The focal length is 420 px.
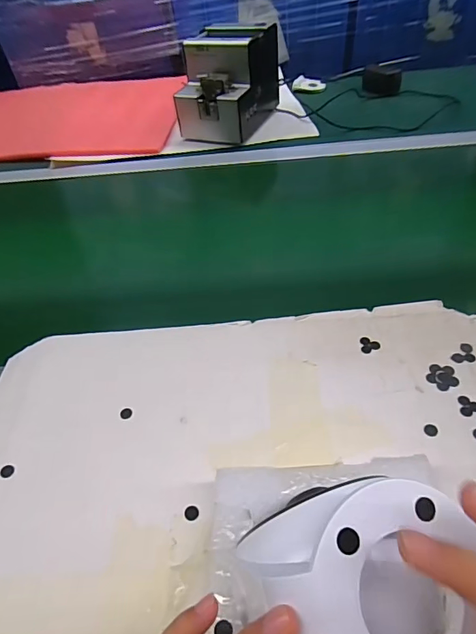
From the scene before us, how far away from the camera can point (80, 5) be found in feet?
2.998

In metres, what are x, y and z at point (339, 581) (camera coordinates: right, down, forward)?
(0.040, 0.104, 0.165)

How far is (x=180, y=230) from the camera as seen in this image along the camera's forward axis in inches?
50.56

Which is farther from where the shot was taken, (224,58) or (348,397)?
(224,58)

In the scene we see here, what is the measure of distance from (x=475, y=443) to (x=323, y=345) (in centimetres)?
14.8

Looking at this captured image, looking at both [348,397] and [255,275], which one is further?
[255,275]

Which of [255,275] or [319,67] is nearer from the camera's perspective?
[319,67]

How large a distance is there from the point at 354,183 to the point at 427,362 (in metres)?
0.906

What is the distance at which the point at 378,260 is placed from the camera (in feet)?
4.055

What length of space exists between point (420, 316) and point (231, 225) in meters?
0.942

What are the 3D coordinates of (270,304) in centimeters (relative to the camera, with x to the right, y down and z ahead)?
(10.5, -4.1, 136.4)

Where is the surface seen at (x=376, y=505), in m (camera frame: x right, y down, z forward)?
(0.059, 0.080, 0.179)

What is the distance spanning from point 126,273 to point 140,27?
2.088 ft

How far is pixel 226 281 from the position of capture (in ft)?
4.442

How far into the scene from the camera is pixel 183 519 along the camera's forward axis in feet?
1.005

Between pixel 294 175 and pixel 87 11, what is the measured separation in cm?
62.9

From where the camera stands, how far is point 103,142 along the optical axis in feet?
2.708

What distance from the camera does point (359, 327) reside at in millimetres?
418

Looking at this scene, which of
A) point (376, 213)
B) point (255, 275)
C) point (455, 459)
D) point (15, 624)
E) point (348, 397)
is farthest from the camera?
point (255, 275)

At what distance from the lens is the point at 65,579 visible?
289mm

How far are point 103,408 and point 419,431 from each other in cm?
27.2

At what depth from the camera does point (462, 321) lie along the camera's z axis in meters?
0.411

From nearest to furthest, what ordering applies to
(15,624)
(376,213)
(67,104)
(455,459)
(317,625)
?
(317,625) → (15,624) → (455,459) → (67,104) → (376,213)
